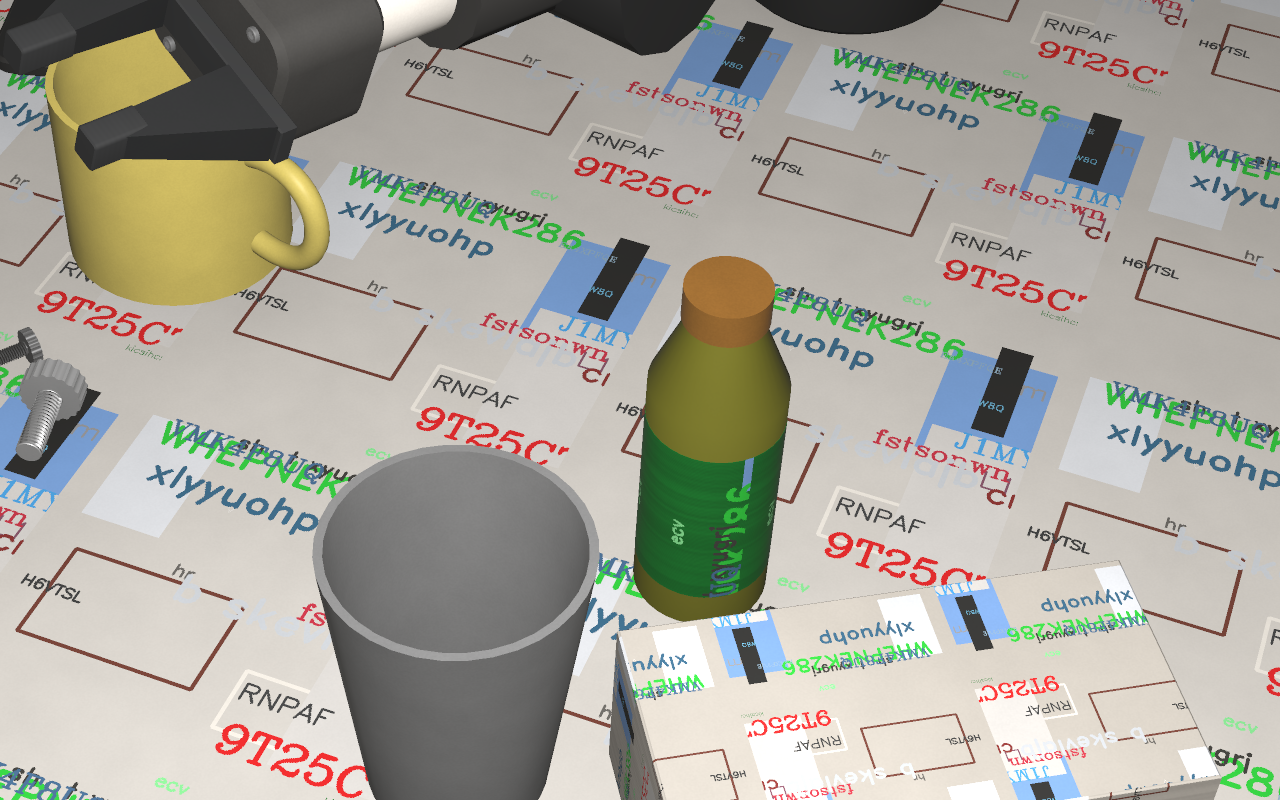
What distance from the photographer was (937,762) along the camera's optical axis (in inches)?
29.37

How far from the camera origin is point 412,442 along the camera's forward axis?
923 millimetres

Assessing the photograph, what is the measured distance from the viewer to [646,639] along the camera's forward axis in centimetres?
77.4

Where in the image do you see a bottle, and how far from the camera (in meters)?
[712, 447], 0.801 meters

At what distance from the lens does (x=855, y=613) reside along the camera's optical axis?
30.96 inches

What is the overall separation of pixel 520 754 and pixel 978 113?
441 mm

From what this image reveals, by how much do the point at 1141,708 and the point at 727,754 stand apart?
13.4 centimetres

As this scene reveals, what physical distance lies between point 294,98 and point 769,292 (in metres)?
0.166

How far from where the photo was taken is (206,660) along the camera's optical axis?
2.769 ft

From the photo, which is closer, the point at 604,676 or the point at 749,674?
the point at 749,674

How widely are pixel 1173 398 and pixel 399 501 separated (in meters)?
0.346

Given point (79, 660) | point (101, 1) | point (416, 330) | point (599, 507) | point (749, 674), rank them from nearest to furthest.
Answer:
1. point (101, 1)
2. point (749, 674)
3. point (79, 660)
4. point (599, 507)
5. point (416, 330)

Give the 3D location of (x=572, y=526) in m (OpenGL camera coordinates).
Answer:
(-0.021, -0.040, -0.759)

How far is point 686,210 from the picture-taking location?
1026 millimetres

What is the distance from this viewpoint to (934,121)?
1.077 m

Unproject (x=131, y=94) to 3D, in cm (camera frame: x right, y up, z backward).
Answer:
(-21.0, 12.6, -99.6)

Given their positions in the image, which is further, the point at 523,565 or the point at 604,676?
the point at 604,676

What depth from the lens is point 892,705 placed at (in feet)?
2.496
